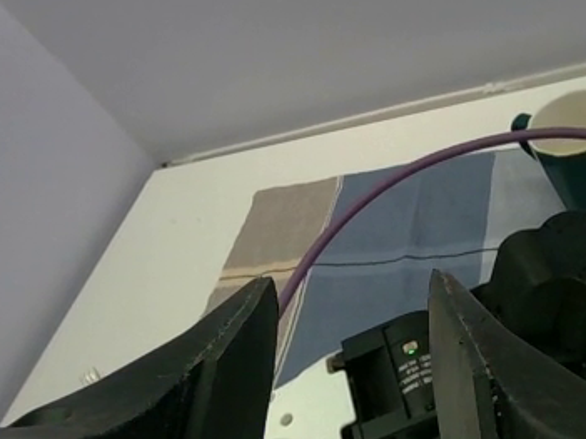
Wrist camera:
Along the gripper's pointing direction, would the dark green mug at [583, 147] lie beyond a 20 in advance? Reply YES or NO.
NO.

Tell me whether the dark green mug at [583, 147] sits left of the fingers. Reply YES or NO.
NO.

